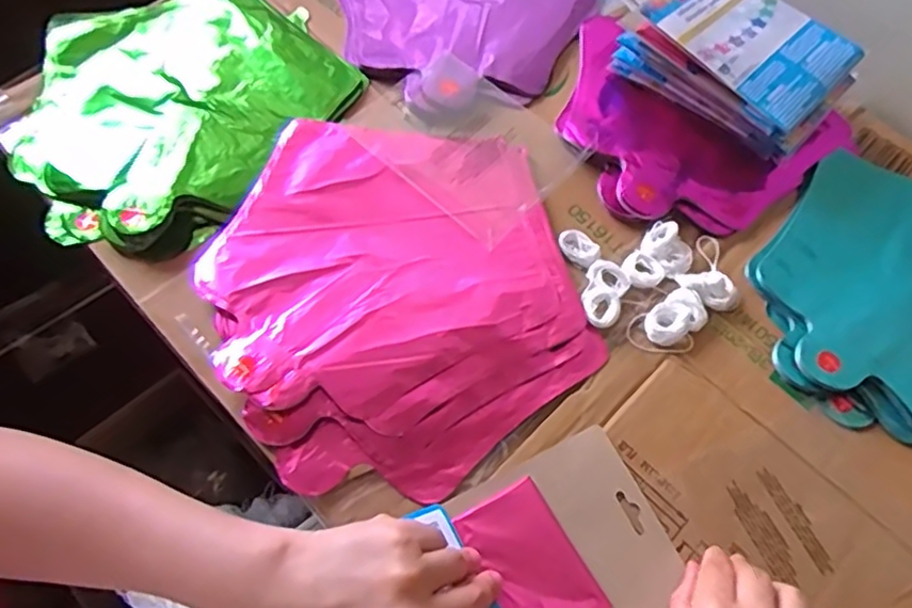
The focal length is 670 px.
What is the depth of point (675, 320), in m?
0.458
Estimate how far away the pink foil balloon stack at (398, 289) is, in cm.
45.7
